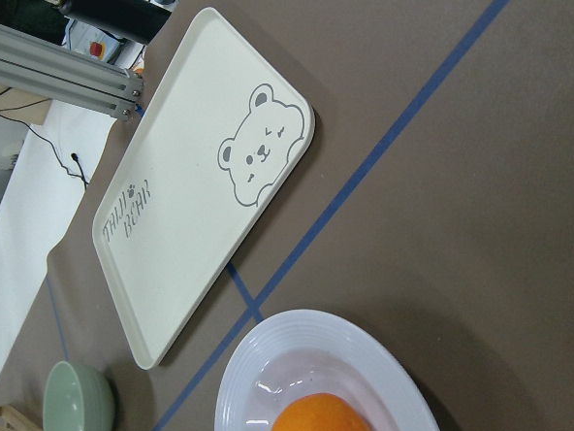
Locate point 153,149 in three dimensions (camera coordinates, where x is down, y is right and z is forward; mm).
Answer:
(-89, -181, 606)

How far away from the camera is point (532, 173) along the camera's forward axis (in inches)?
10.08

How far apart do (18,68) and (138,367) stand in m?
0.410

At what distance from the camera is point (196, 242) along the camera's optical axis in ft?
1.670

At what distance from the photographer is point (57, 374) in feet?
1.982

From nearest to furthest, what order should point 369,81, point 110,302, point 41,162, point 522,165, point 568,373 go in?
point 568,373
point 522,165
point 369,81
point 110,302
point 41,162

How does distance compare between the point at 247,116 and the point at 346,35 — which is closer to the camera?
the point at 346,35

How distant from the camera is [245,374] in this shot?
38.3 cm

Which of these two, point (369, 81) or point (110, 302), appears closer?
point (369, 81)

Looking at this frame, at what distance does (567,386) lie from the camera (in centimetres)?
23.5

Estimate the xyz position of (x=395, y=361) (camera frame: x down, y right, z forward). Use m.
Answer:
(0.092, 0.068, 0.282)

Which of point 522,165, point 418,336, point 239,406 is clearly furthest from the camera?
point 239,406

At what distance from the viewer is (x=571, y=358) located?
234mm

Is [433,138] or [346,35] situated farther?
[346,35]

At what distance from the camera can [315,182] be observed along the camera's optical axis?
384mm

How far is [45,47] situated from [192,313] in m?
0.390

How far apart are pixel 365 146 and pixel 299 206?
0.276ft

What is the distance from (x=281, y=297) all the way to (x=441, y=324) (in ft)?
0.509

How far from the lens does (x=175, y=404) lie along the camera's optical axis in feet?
1.698

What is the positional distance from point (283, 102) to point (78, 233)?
20.94 inches

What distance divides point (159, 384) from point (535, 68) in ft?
1.664

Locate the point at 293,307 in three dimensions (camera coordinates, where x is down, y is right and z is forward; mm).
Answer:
(80, 6, 393)

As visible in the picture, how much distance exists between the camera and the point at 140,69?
2.202 ft
